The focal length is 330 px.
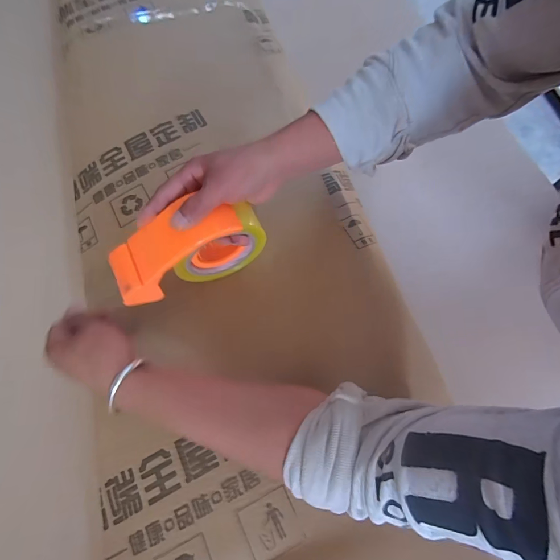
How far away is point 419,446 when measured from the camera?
0.841 feet

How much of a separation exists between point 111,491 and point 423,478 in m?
0.339

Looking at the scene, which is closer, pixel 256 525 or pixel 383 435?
pixel 383 435

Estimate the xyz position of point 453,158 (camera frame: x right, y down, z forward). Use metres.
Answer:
(0.307, -0.215, 0.584)

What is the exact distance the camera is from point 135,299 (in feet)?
1.164

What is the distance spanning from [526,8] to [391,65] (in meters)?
0.110

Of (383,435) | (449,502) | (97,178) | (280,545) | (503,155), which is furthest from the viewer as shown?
(503,155)

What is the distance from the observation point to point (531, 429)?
22.7 cm

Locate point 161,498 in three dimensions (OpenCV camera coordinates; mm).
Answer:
(-130, 240, 362)

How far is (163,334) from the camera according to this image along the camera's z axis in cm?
41.2

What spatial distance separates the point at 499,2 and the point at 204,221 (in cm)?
32.4

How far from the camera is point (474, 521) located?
221 mm

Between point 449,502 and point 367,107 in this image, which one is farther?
point 367,107

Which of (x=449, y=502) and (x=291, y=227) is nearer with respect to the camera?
(x=449, y=502)

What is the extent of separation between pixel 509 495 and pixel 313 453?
0.142 m

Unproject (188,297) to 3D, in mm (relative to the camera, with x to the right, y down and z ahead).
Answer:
(-122, 24, 441)

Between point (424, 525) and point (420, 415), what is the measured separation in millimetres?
78

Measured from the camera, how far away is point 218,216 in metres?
0.333

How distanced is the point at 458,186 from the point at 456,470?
0.528 meters

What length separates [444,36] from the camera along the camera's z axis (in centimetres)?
31.8

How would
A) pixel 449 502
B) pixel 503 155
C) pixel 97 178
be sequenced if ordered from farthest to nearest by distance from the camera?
pixel 503 155 > pixel 97 178 > pixel 449 502

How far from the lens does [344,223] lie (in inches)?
18.86

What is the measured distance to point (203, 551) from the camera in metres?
0.340
